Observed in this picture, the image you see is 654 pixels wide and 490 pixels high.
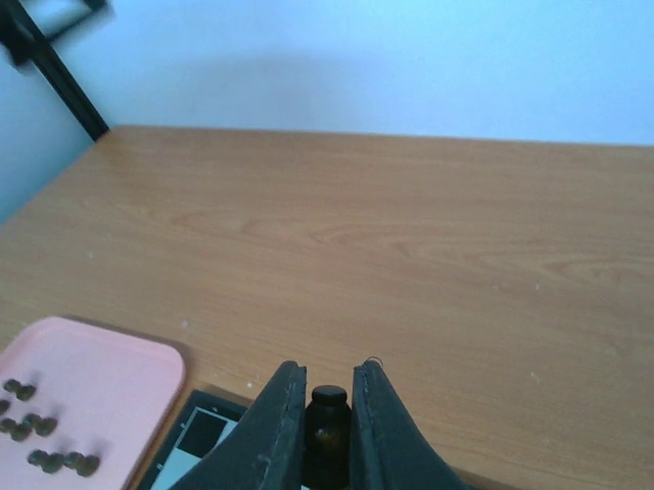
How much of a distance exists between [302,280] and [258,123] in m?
0.323

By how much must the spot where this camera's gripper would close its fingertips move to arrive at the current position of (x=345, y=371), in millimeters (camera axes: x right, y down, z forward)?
(15, 75, 247)

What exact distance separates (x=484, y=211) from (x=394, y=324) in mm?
165

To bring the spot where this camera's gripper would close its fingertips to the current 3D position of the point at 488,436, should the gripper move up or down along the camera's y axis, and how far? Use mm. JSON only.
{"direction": "down", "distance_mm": 105}

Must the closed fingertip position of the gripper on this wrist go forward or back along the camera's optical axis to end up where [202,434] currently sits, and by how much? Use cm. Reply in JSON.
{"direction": "forward", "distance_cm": 21.9}

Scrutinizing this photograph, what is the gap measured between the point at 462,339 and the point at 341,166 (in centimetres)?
28.1

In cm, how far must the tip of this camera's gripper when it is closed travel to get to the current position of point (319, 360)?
26.8

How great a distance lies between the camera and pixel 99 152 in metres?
0.703

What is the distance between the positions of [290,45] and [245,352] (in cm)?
38.1

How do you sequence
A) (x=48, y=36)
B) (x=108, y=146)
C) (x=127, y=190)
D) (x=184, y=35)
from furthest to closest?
(x=108, y=146) > (x=127, y=190) > (x=184, y=35) > (x=48, y=36)

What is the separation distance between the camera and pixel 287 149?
0.584 meters

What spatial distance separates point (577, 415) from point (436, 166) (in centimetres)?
30.4

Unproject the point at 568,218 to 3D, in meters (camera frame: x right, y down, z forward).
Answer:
(0.242, -0.025, 0.399)

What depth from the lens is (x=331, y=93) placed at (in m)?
0.540

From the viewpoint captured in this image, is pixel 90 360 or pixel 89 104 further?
pixel 89 104

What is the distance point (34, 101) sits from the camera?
678mm

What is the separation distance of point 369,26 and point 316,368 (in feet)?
1.235

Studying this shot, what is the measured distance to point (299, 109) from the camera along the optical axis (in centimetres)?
57.8

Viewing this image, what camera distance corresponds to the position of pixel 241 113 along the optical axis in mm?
627

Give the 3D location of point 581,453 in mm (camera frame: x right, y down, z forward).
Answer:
(173, 142, 269)

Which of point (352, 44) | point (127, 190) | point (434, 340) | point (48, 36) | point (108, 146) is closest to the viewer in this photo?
point (48, 36)

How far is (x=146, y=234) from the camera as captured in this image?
0.521m

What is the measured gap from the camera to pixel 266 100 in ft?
1.937

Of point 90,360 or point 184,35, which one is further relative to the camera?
point 184,35

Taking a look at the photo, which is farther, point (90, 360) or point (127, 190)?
point (127, 190)

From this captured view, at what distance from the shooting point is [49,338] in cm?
43.2

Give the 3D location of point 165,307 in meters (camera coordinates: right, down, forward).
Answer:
(-0.176, 0.069, 0.431)
